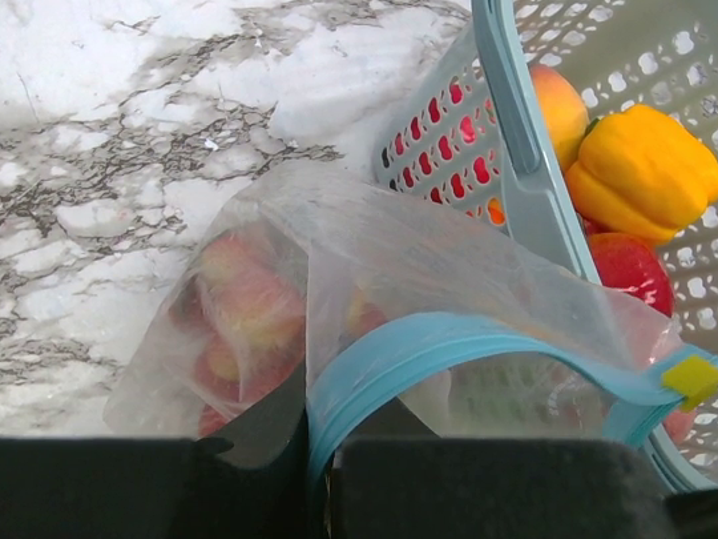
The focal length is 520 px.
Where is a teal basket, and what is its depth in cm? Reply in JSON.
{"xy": [637, 29], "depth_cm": 33.1}
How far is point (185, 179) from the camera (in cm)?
32.0
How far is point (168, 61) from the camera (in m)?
0.329
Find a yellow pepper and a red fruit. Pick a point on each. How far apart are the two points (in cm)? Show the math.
Yellow pepper: at (642, 177), depth ~ 30.3 cm
Red fruit: at (630, 269), depth ~ 29.7 cm
Difference in the image plane ~ 5.5 cm
Depth difference = 30.3 - 29.7 = 0.6 cm
Total distance = sqrt(difference in the image plane**2 + depth difference**2) = sqrt(5.5**2 + 0.6**2) = 5.5 cm
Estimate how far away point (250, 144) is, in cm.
34.2
